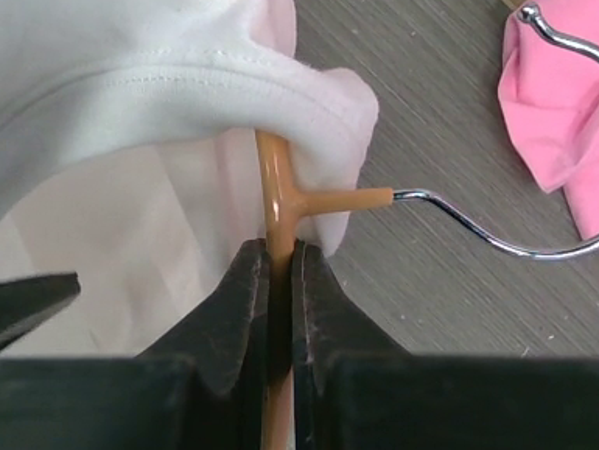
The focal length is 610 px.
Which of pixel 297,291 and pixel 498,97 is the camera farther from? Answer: Pixel 498,97.
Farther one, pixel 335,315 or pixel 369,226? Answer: Pixel 369,226.
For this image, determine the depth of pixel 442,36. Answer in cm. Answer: About 43.1 cm.
